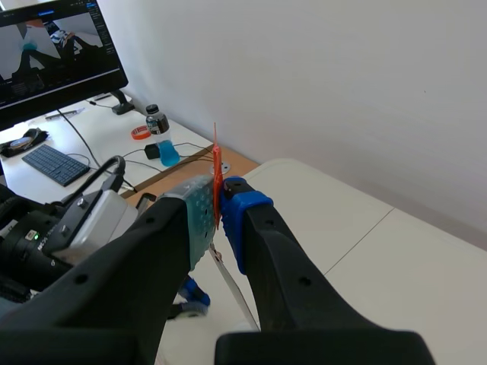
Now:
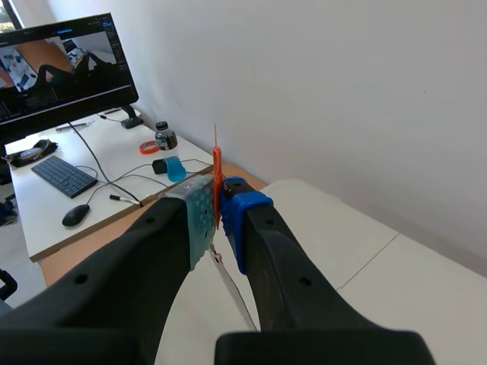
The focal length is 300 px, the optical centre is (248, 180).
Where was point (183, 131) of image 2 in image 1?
[174, 114]
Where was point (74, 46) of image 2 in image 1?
[57, 28]
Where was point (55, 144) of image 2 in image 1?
[46, 133]
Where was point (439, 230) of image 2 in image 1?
[434, 204]
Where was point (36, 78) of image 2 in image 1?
[20, 64]
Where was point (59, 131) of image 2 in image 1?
[49, 120]
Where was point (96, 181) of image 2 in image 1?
[88, 168]
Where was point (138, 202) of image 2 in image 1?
[131, 188]
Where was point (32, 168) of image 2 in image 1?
[22, 158]
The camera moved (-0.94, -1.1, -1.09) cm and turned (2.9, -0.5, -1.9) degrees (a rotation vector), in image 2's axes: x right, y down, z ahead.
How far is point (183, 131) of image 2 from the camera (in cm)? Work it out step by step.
Match in image 1: (174, 114)
Lens distortion: small
Corrected for the turn = (174, 114) rotated by (-2.9, 0.5, 1.9) degrees = (179, 128)
Disparity in x = 179 - 183 = -4 px, too small to triangulate
Estimated depth: about 139.3 cm
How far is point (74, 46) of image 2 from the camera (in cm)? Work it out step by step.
Match in image 1: (57, 28)
Lens distortion: small
Corrected for the turn = (57, 28) rotated by (-2.9, 0.5, 1.9) degrees = (70, 41)
Disparity in y = 41 - 46 = -5 px, too small to triangulate
Estimated depth: about 116.2 cm
